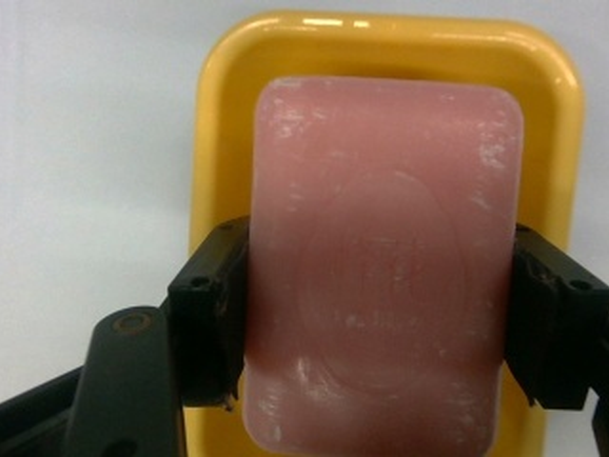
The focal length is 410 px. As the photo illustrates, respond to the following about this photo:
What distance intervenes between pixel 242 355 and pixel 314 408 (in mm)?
16

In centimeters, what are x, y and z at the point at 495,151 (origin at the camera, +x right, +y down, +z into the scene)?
(3.1, -1.2, 6.5)

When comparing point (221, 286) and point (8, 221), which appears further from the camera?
point (8, 221)

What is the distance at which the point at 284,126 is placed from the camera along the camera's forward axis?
2.63 inches

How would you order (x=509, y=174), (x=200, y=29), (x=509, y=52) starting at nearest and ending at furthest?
(x=509, y=174) → (x=509, y=52) → (x=200, y=29)

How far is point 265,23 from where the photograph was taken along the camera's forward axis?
98mm

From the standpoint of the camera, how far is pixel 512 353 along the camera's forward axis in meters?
0.07

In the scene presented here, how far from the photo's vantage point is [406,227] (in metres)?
0.07

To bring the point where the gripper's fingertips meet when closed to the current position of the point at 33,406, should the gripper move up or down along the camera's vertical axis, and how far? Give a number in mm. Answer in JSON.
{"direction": "down", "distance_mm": 17}

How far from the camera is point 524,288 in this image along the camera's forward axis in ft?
0.23

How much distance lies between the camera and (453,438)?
0.07 m

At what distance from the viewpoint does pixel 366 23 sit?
0.316 feet

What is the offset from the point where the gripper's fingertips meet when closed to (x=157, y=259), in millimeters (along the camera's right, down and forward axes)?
(-65, 2, 32)

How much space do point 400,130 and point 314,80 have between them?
1.7cm

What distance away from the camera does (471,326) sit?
6.8 cm

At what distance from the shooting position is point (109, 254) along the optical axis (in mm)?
145

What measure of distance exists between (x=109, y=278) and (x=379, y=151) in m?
0.12

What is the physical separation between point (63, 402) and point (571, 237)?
0.14 metres

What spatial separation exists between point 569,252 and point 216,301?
11.7 centimetres

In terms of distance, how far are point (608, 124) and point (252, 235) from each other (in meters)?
0.12

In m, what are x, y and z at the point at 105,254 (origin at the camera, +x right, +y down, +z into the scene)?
(-0.068, 0.009, 0.145)

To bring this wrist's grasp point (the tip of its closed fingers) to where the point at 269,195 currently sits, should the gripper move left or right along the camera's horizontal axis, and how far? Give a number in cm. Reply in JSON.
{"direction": "left", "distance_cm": 2.1}

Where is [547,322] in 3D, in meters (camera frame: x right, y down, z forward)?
(0.039, 0.015, 0.064)

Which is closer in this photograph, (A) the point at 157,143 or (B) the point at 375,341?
(B) the point at 375,341

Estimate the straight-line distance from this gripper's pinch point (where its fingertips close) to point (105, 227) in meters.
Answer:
0.09

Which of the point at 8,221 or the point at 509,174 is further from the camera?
the point at 8,221

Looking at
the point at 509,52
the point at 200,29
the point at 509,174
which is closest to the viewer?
the point at 509,174
